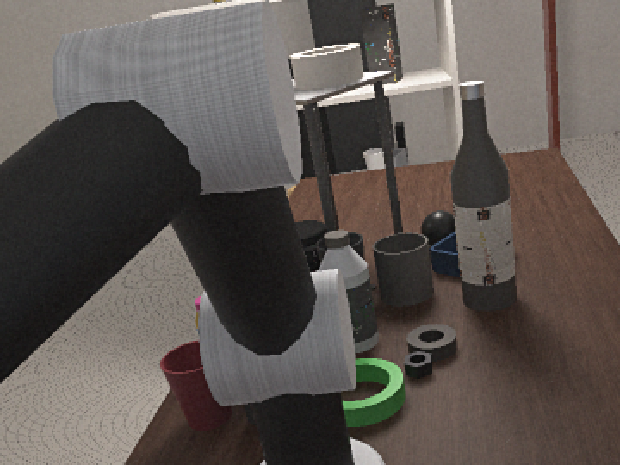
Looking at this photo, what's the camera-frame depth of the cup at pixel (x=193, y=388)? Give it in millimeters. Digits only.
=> 766
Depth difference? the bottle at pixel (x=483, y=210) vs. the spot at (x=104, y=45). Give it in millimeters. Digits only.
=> 512
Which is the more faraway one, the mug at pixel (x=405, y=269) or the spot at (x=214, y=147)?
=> mug at pixel (x=405, y=269)
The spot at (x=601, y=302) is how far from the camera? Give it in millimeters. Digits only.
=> 899
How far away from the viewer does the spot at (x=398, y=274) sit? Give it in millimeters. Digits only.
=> 982
